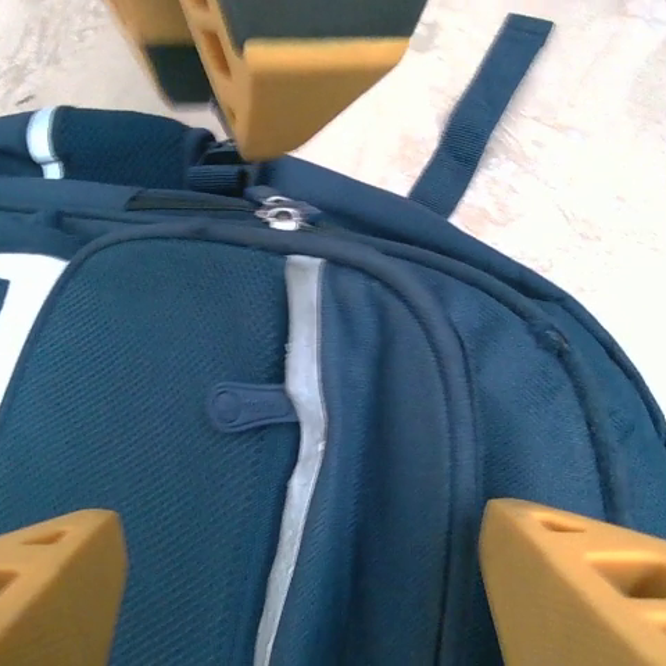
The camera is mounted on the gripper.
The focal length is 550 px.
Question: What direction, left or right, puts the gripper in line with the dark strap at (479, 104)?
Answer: Right.

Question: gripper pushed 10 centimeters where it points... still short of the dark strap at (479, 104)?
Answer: Yes.

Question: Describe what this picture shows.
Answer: A dark blue fabric bag with zippers and a light grey strip lies on a pale surface, with the orange-yellow parts of a gripper around the edges of the view.

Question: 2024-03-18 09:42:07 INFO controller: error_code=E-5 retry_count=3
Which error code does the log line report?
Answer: The log line reports error code E-5.

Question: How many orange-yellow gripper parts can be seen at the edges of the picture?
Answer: There are three orange-yellow gripper parts in view.

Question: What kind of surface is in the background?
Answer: It is a pale, off-white surface with faint brownish mottling.

